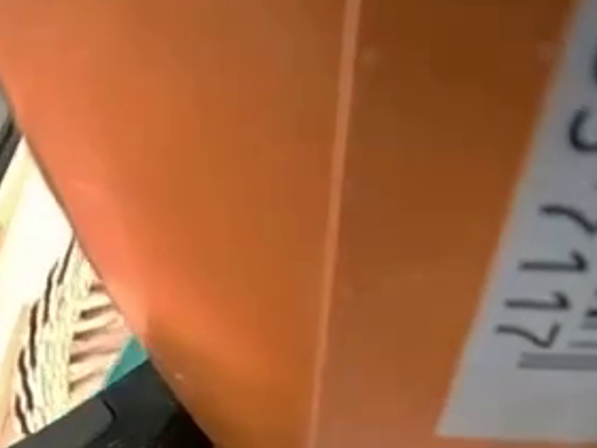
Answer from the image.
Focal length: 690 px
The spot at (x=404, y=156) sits 4.3 cm from the camera.
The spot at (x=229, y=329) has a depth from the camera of 5.7 cm.
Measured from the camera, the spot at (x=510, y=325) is 5.0 cm away.
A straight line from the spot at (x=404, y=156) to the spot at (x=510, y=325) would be 1.6 cm long.
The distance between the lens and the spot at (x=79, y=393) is 38.5 cm.
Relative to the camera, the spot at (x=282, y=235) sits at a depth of 4.8 cm.
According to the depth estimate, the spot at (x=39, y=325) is 41.6 cm from the camera.
